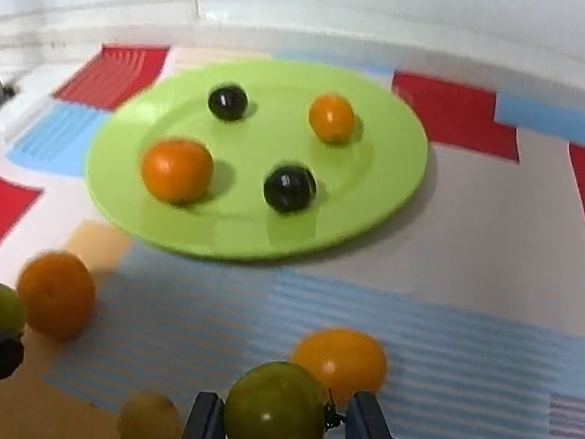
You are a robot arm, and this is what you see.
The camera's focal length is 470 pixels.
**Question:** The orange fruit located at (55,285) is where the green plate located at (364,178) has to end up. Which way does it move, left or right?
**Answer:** Left

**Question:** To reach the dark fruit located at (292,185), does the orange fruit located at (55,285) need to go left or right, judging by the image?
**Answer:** Right

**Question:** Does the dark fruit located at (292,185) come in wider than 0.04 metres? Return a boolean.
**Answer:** False

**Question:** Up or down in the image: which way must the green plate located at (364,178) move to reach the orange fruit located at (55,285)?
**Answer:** Down

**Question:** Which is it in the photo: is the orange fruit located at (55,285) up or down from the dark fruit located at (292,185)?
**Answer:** Down

